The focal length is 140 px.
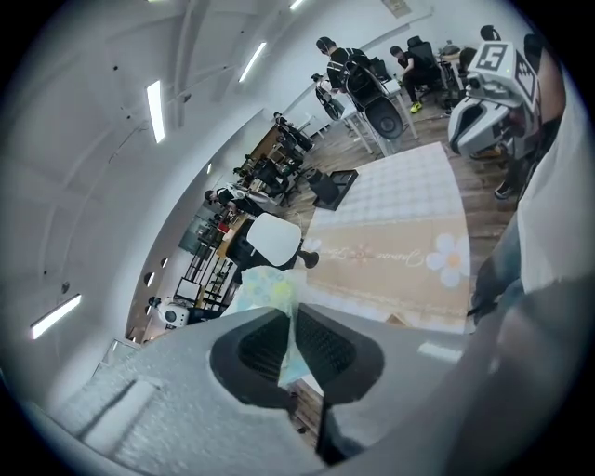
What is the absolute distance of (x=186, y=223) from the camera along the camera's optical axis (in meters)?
3.639

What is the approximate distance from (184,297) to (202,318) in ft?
2.088

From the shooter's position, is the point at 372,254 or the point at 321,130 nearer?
the point at 372,254

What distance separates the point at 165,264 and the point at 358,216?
5.178 m

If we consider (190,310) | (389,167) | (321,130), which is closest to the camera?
(389,167)

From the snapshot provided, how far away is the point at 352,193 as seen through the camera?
2.539ft

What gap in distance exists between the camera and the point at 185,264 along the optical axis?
3826 millimetres

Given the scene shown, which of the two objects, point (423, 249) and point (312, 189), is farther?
point (312, 189)

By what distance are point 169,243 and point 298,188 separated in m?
4.013

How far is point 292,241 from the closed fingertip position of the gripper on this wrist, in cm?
47.9

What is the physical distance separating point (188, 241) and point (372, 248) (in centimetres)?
477.3

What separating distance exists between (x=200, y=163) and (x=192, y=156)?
256mm

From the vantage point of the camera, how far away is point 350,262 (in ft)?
1.900

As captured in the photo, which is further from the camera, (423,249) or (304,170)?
(304,170)

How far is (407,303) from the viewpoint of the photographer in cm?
34.3

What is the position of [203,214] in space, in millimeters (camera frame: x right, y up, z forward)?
(-2859, 690, 3960)

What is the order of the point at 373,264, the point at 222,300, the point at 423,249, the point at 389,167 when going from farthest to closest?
the point at 222,300
the point at 389,167
the point at 373,264
the point at 423,249

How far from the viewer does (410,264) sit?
1.291 feet

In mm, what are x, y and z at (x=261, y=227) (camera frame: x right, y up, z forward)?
(-133, 37, 570)

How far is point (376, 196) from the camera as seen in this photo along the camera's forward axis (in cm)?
63.9

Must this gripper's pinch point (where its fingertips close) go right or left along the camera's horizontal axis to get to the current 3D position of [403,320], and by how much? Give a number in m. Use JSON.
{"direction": "right", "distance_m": 0.327}

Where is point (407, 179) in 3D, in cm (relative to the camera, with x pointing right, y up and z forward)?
(53.9, 26.7, 53.4)

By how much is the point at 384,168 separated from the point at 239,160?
5018 mm

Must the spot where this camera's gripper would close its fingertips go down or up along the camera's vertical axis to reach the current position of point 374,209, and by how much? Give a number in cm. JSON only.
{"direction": "up", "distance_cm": 18.1}

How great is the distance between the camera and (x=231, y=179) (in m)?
4.310

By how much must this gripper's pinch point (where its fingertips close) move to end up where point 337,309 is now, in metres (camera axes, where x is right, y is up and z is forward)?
(0.168, -0.239, 0.402)

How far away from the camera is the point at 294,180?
3.541m
